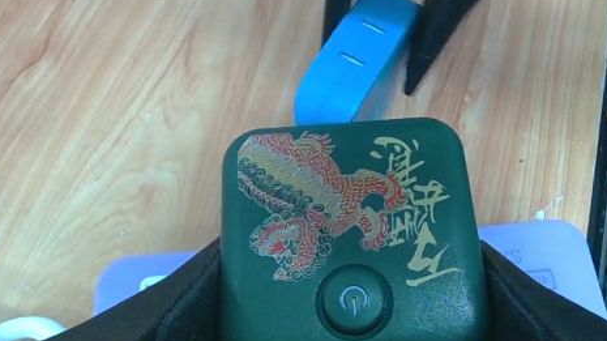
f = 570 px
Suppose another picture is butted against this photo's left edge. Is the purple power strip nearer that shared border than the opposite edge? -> No.
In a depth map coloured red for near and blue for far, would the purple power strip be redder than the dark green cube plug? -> No.
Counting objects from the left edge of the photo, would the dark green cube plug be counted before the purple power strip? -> Yes.
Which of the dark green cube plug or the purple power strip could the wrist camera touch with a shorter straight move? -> The dark green cube plug.
